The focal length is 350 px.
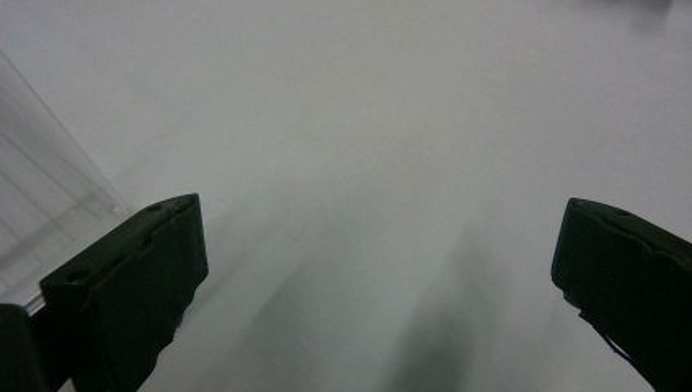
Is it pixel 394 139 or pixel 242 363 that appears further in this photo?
pixel 394 139

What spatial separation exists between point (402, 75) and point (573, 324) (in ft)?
0.447

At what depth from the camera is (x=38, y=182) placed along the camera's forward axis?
0.137 m

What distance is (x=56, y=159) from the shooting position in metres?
0.143

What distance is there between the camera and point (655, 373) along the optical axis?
0.065m

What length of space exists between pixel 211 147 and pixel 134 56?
78 mm

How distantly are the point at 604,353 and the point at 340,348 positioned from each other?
90mm

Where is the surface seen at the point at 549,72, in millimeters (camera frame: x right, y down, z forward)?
(117, -70, 201)

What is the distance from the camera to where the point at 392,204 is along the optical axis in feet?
0.470

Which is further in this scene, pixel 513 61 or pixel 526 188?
pixel 513 61

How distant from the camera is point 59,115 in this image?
156mm

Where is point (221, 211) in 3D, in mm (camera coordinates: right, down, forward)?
(-47, 6, 135)

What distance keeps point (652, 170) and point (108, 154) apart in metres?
0.245

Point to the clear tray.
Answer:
(49, 196)

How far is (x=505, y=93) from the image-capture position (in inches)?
7.36

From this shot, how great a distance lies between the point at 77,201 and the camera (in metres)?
0.133

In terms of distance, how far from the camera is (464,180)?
153 millimetres

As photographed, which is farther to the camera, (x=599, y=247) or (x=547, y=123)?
(x=547, y=123)
